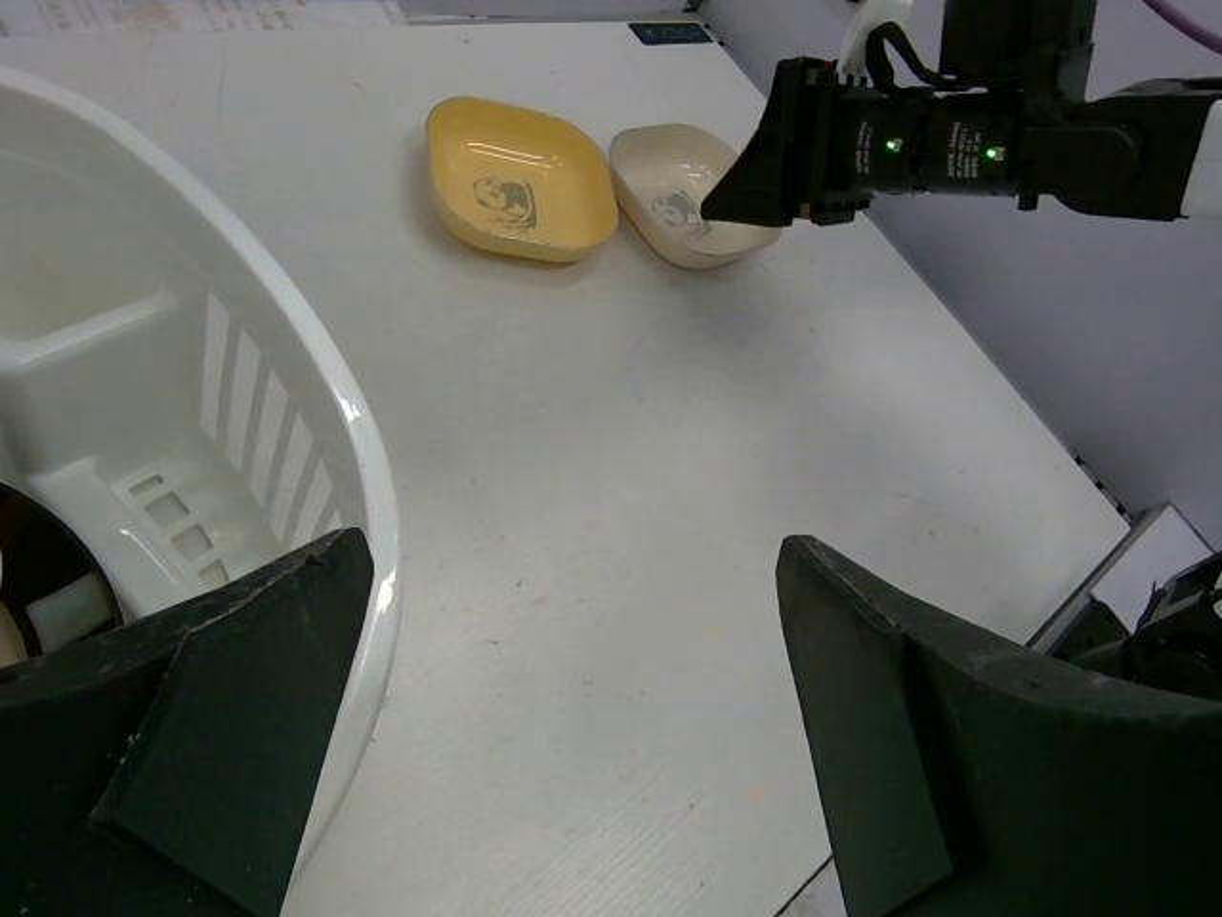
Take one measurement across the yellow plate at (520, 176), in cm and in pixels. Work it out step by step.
Actual size ~ 14.4 cm
Edges: (432, 167), (613, 196)
Size in the image = sqrt((613 - 432)**2 + (196 - 167)**2) = 183 px
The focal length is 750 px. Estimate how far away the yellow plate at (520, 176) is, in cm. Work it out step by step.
Distance = focal length * actual size / size in the image = 750 * 14.4 / 183 = 59.0 cm
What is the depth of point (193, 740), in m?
0.088
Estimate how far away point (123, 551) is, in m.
0.330
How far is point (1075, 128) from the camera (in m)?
0.352
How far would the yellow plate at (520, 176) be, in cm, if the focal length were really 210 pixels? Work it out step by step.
Distance = focal length * actual size / size in the image = 210 * 14.4 / 183 = 16.5 cm
